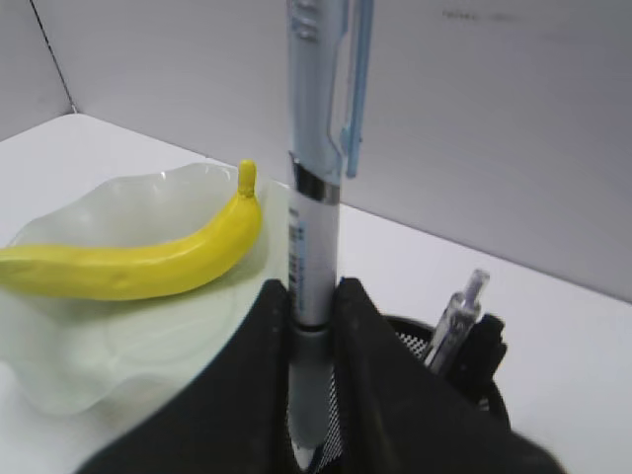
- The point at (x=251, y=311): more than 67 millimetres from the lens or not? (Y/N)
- Y
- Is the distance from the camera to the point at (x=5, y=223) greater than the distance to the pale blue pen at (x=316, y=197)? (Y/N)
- Y
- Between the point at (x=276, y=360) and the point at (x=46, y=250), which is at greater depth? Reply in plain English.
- That's the point at (x=46, y=250).
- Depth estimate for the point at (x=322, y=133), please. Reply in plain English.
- That's 89 millimetres.
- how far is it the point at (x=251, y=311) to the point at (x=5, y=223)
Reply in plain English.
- That's roughly 442 millimetres.
